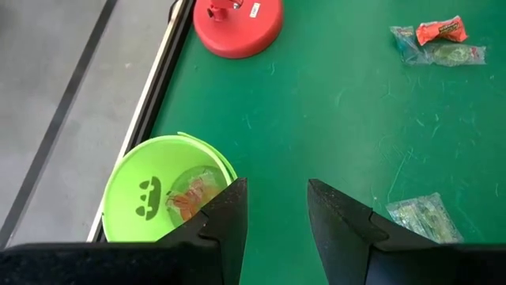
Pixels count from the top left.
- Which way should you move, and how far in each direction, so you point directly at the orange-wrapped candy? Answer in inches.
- right by 10.3 inches / up by 3.4 inches
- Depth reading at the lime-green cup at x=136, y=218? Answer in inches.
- 12.4 inches
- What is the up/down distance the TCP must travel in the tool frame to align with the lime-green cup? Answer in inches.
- down by 5.4 inches
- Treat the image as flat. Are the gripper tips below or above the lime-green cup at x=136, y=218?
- above
